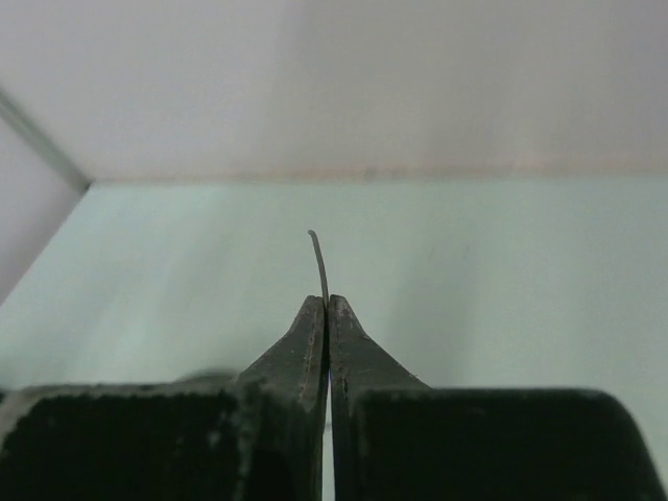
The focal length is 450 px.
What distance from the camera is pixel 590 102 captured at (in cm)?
53.9

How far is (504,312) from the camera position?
50.6 cm

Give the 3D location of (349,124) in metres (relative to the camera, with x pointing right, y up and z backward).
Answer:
(0.022, 0.185, -0.663)

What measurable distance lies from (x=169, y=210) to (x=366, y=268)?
0.420m

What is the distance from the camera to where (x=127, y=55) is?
67.1 cm

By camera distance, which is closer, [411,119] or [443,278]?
[443,278]

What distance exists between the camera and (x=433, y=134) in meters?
0.637

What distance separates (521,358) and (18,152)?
38.09 inches

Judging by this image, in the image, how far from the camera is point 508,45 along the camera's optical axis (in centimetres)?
51.1

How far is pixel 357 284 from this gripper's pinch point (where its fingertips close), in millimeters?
445

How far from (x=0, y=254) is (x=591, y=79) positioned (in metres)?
1.025

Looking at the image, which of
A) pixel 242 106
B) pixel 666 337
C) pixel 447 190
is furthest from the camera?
pixel 242 106

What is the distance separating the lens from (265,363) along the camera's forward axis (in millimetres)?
89

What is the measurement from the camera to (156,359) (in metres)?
0.618

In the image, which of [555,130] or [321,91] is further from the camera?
[321,91]

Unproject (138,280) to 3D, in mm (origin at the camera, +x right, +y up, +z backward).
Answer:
(-320, -49, -728)

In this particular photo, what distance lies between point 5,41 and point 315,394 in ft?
2.986

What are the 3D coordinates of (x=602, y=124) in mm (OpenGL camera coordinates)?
(333, 156, -556)

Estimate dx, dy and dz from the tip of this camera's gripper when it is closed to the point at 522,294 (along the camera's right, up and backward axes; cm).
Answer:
(21.7, -3.3, -36.3)

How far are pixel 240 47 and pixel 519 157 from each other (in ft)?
1.352

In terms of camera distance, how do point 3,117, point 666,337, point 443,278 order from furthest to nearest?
1. point 3,117
2. point 443,278
3. point 666,337

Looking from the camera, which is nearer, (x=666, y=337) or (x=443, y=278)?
(x=666, y=337)

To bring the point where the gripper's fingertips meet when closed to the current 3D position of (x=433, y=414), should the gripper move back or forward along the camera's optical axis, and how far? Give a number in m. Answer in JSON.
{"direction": "back", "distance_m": 0.116}

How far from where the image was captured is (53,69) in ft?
2.415

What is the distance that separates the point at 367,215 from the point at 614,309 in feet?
1.084

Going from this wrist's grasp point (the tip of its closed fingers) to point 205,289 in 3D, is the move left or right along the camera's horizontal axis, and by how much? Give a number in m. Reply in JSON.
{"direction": "left", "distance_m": 0.191}

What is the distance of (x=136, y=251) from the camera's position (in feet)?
2.544
